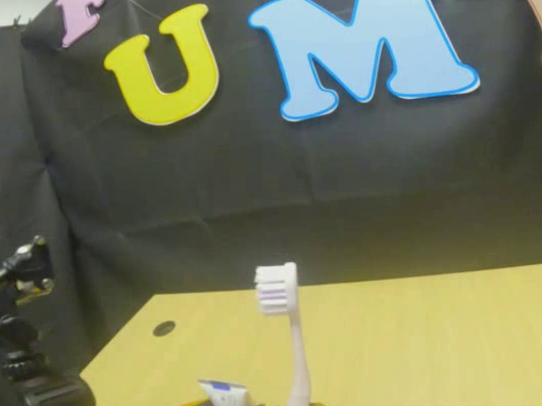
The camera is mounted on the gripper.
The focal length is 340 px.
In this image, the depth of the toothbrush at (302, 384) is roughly 5.0in.
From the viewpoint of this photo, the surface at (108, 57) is 28.4in away.
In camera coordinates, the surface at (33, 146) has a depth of 33.8in.
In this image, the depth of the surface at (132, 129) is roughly 30.1in.
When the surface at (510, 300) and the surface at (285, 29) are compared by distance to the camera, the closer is the surface at (510, 300).
